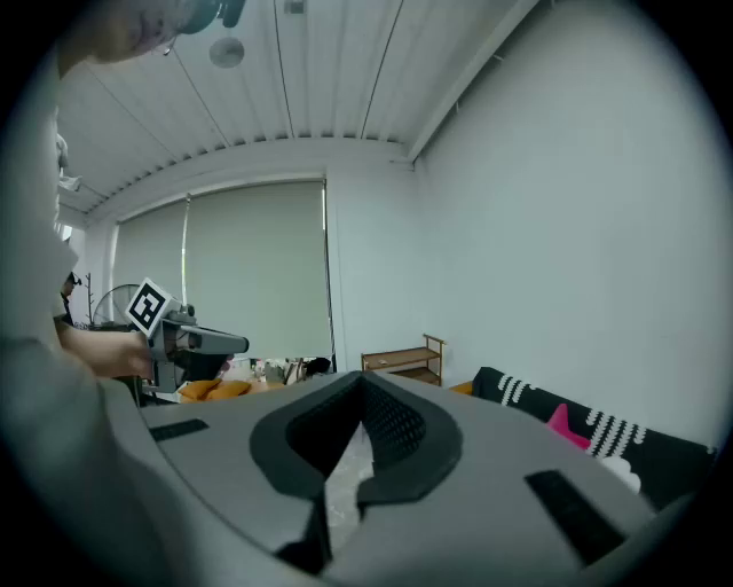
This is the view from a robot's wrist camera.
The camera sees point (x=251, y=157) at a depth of 1.46 meters.
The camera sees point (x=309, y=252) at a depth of 1.76 meters.
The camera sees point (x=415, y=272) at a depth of 1.77 meters.
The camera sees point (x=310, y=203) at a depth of 1.78 meters.
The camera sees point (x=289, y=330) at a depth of 1.70 meters.
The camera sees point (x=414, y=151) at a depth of 1.64 meters.
